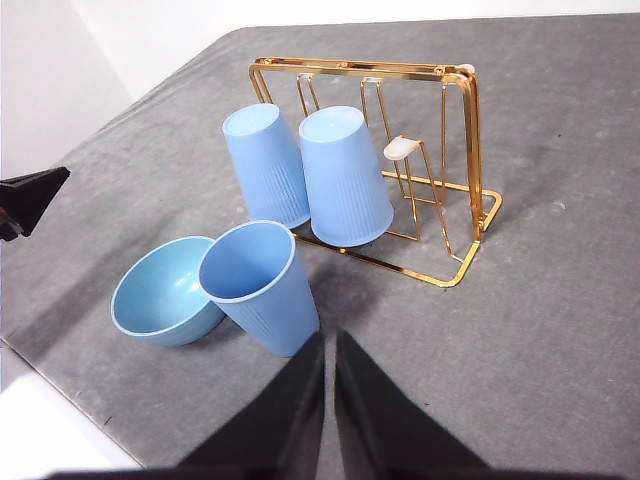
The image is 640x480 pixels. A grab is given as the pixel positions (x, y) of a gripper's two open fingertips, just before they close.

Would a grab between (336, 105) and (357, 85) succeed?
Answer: Yes

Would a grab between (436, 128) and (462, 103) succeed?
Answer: No

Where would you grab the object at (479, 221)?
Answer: [[338, 106], [359, 85]]

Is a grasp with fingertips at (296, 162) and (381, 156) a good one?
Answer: Yes

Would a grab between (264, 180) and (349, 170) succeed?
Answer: No

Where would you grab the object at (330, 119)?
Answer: [[298, 156], [381, 154]]

